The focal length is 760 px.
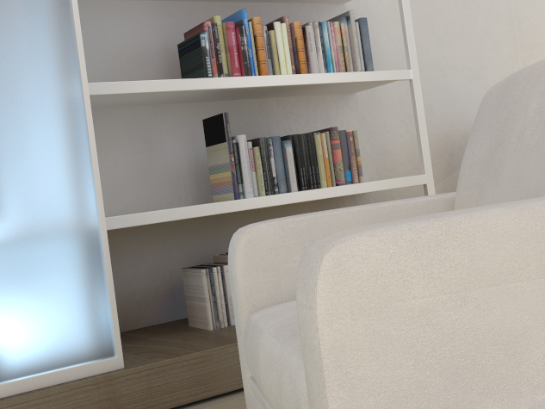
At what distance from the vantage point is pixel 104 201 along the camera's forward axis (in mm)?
3065

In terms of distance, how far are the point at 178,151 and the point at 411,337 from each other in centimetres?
225

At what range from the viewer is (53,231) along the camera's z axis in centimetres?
228

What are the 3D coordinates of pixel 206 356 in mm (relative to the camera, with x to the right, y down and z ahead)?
(-215, 489, 2484)

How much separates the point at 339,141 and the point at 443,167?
41.1 inches

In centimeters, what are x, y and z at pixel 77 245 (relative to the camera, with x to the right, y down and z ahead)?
(-59, 13, 232)

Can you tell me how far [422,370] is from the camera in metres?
1.11

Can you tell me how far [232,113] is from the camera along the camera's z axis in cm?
339

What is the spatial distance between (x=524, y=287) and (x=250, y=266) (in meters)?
0.83

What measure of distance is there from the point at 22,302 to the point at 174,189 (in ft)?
3.63

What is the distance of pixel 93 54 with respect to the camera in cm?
307

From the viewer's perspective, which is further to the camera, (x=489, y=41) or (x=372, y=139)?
(x=489, y=41)

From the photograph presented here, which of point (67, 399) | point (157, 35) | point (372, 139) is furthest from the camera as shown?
point (372, 139)

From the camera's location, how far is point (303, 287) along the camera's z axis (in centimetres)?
114

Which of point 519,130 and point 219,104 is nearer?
point 519,130

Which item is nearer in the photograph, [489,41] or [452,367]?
[452,367]

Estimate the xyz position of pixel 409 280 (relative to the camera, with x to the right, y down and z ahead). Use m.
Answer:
(0.20, 0.11, 1.11)

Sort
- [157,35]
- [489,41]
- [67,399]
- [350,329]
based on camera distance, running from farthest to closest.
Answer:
[489,41] → [157,35] → [67,399] → [350,329]

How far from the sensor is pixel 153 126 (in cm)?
319

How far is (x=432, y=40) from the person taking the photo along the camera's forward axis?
4.03 m

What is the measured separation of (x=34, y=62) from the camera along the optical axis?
7.46 feet

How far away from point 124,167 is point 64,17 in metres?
0.90

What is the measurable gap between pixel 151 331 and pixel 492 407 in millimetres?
2028
